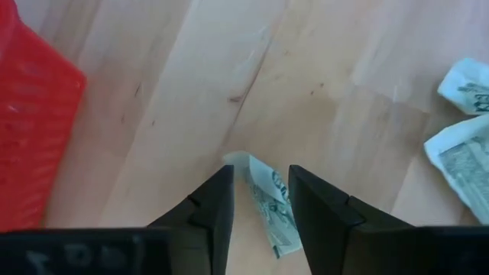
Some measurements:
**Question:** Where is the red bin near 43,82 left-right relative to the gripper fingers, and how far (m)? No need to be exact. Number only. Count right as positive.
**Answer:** -0.09

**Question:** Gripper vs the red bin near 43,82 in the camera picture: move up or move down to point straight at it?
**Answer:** up

